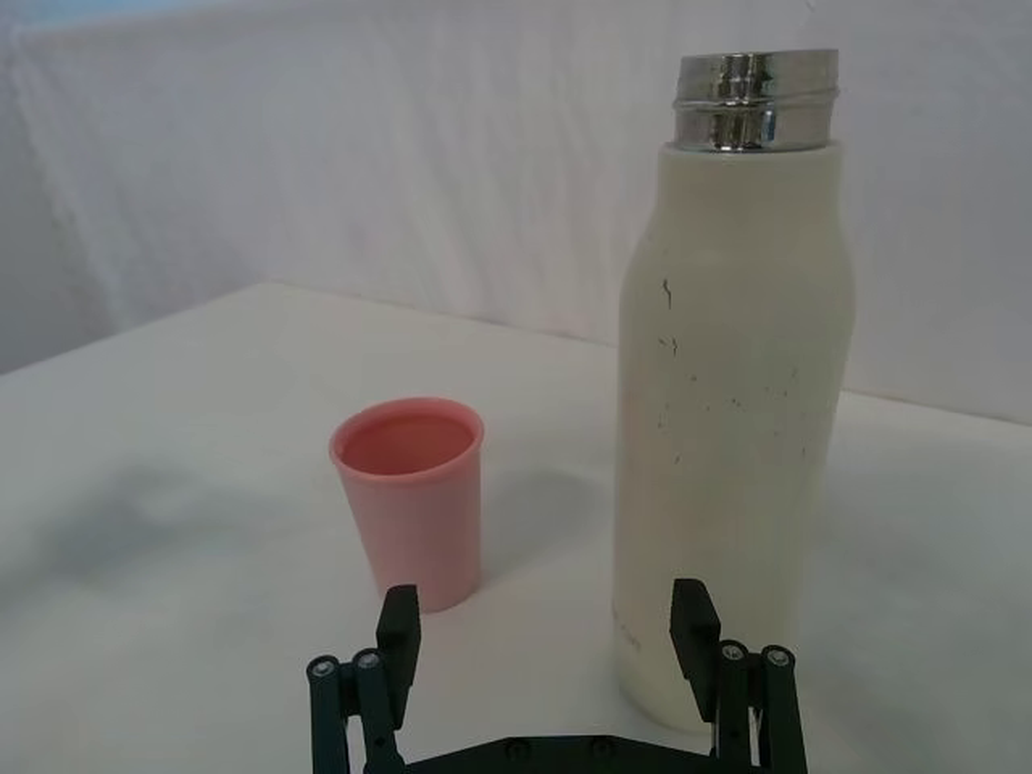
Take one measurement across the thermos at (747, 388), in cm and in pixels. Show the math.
Real size ≈ 6.4 cm
Edges: (620, 386), (839, 391)
Size in pixels = √((839 − 620)² + (391 − 386)²) = 219 px
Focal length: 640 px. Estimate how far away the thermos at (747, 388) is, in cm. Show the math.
Depth = focal length × real size ÷ size in pixels = 640 × 6.4 ÷ 219 = 18.7 cm
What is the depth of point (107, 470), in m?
0.424
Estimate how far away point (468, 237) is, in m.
0.578
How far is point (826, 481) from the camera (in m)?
0.369
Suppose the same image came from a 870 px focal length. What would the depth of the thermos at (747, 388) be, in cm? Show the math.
Depth = focal length × real size ÷ size in pixels = 870 × 6.4 ÷ 219 = 25.4 cm
